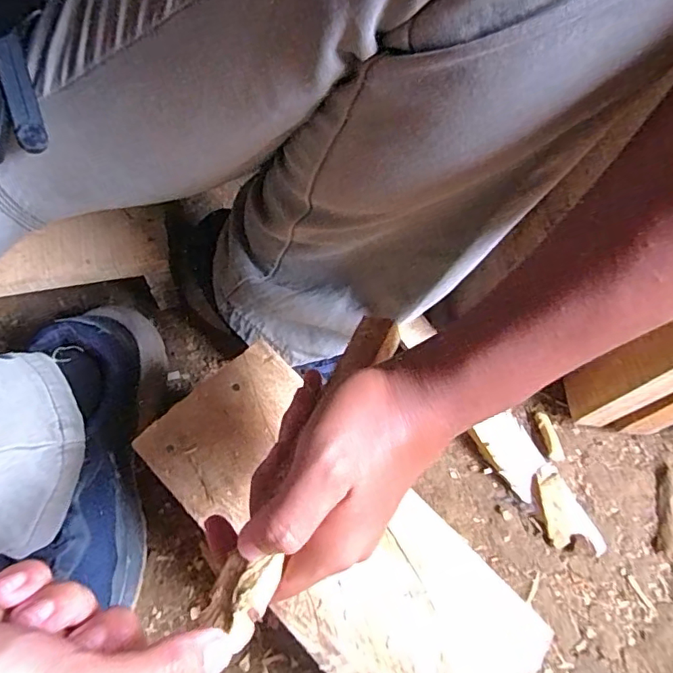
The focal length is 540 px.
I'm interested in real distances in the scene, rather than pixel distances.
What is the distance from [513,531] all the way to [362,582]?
0.678 feet

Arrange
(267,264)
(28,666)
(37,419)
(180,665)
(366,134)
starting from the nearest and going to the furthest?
(28,666), (180,665), (366,134), (37,419), (267,264)

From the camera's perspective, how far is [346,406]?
231mm

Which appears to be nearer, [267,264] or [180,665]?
[180,665]

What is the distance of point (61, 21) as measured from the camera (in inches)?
10.14

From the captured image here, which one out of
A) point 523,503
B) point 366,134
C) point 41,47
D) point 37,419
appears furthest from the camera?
point 523,503

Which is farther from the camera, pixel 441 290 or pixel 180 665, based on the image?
pixel 441 290

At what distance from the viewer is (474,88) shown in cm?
18.6

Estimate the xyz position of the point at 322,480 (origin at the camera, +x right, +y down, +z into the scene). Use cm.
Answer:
(-0.6, 5.8, 21.6)

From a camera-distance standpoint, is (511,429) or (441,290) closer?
(441,290)

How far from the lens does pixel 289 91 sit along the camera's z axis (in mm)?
213

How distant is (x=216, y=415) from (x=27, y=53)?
24.1 centimetres

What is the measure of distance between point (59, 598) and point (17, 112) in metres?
0.24

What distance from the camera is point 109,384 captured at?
41.3cm

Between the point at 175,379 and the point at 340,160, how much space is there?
33.1cm

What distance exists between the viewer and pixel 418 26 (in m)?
0.18

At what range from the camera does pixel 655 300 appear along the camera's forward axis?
0.19m

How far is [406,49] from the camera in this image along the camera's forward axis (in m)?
0.19

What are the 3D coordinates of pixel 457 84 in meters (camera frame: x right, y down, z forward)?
(0.041, -0.087, 0.186)

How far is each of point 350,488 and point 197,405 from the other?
182mm

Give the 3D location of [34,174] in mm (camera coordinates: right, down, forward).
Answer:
(-183, -98, 312)

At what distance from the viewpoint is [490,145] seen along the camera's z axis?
21.1cm

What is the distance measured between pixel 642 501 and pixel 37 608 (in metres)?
0.51
